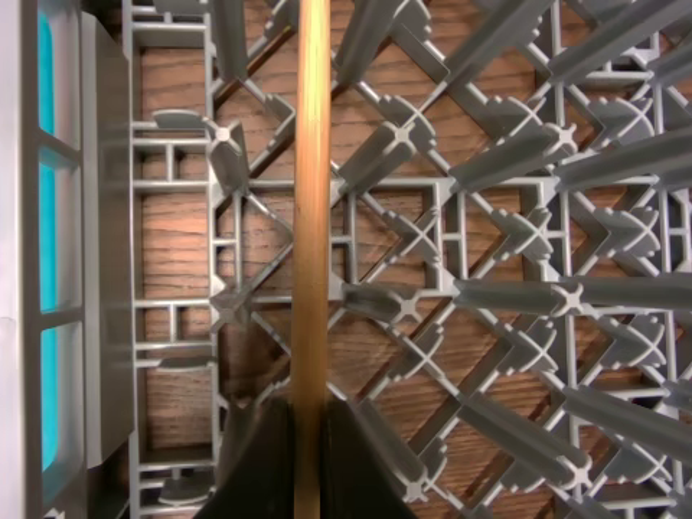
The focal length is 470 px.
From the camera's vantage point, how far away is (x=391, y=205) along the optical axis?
9.16 inches

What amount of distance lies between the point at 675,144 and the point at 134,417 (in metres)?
0.228

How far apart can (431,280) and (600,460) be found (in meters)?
0.123

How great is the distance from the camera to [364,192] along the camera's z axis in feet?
0.681

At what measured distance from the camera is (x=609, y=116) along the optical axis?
0.229 meters

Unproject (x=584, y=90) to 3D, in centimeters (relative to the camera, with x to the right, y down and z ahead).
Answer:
(12.0, -8.6, 24.6)

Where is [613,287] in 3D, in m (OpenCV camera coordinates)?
(0.106, 0.011, 0.196)

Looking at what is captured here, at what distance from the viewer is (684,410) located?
234mm

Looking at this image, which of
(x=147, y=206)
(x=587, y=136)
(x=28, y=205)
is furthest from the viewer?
(x=587, y=136)

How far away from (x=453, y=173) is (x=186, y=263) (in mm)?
131

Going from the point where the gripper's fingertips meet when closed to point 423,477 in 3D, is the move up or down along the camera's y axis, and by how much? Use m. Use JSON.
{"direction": "down", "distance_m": 0.028}

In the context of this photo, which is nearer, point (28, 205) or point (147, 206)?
point (28, 205)

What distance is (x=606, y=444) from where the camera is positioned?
24.8 cm

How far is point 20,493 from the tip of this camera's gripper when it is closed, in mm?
78

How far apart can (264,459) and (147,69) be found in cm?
20.8

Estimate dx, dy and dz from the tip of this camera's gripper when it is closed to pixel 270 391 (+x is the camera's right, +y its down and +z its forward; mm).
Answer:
(-25, 24, 111)

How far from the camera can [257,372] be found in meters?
0.216

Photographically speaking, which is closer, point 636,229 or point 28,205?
point 28,205

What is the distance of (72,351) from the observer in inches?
5.80

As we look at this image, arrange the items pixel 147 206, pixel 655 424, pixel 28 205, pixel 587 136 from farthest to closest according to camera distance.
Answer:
pixel 587 136, pixel 147 206, pixel 655 424, pixel 28 205

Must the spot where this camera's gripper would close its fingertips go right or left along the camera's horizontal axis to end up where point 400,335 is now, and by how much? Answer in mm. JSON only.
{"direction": "right", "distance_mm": 32}

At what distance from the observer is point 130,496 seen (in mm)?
189

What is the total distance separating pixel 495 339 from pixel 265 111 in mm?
158

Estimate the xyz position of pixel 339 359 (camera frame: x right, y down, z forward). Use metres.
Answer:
(-0.004, 0.048, 0.227)

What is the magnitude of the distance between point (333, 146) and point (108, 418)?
15.5cm

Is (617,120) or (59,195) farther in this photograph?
(617,120)

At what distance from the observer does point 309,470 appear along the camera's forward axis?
0.093m
